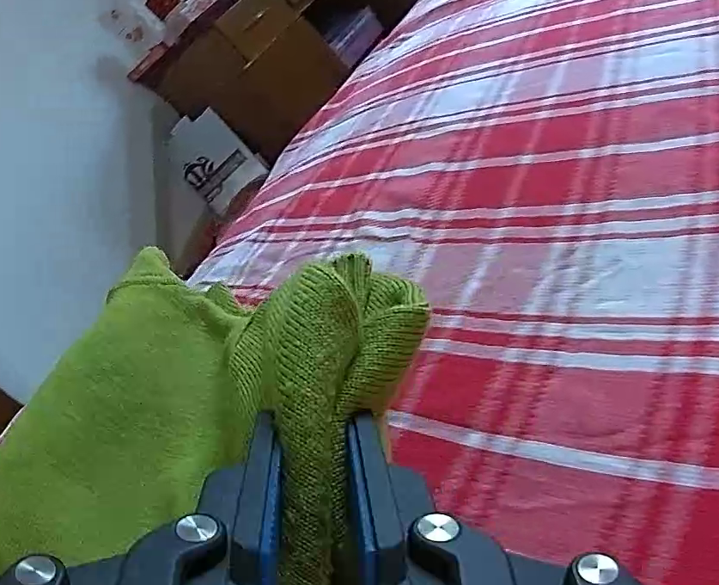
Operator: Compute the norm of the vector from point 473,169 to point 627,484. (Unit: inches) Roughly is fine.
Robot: Approximately 8 inches.
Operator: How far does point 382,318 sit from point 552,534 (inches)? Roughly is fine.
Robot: Approximately 4 inches.
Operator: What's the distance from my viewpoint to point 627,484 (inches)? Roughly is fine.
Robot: Approximately 6 inches.
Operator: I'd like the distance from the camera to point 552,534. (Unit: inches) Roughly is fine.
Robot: Approximately 6 inches.
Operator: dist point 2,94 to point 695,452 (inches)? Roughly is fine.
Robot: Approximately 77 inches.
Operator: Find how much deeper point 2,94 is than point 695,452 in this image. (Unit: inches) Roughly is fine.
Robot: Approximately 50 inches.
